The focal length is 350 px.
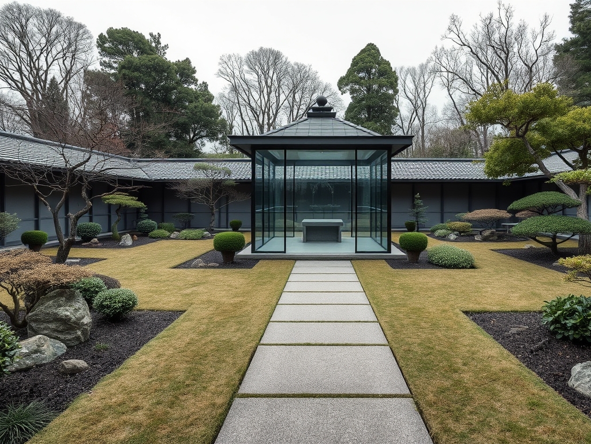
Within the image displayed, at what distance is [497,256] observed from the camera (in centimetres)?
1021

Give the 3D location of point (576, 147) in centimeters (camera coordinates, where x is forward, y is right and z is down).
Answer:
(894, 759, -201)

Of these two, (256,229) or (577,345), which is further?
(256,229)

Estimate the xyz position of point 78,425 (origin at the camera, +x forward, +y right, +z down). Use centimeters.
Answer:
(273, -161, 152)

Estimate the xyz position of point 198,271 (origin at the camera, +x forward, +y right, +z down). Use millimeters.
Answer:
(8629, -2311, 1191)

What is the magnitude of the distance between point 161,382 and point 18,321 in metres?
2.70

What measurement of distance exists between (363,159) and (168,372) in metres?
9.31

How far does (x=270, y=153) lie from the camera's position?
10839 mm

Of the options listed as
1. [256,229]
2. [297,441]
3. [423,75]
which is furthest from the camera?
[423,75]

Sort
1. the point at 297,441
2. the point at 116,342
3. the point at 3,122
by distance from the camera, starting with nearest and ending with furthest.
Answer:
the point at 297,441 → the point at 116,342 → the point at 3,122

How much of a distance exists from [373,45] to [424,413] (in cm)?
2702

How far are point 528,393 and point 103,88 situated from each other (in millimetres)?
23050

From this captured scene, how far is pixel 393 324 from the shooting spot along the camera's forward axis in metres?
4.70

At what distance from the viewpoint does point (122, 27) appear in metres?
26.1

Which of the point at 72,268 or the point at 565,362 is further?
the point at 72,268

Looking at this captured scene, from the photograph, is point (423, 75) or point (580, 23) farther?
point (423, 75)

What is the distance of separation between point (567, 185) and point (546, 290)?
558cm

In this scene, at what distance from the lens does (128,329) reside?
4.74m

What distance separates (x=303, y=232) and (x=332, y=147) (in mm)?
3962

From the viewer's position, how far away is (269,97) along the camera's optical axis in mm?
29422

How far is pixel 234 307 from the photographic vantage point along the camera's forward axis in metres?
5.64

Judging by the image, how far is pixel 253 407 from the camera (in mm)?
2877

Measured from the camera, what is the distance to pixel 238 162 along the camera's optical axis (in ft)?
68.3
